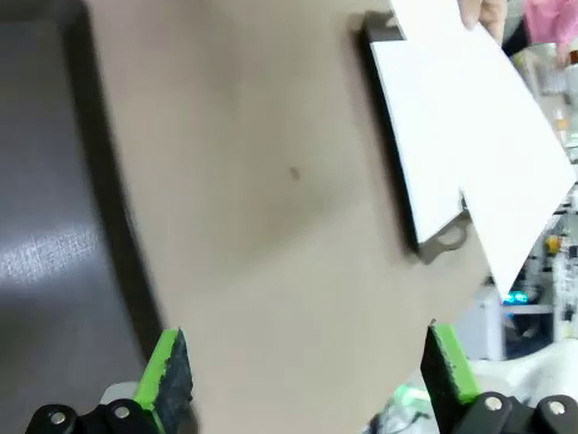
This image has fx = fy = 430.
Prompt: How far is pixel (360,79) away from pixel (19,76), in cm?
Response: 45.0 cm

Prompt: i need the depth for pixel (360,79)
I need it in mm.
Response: 585 mm

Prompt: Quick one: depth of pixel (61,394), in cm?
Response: 27.1 cm

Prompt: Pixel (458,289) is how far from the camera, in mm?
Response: 779 mm

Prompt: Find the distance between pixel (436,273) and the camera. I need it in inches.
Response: 28.1 in

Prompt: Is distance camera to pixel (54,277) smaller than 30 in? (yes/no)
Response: yes

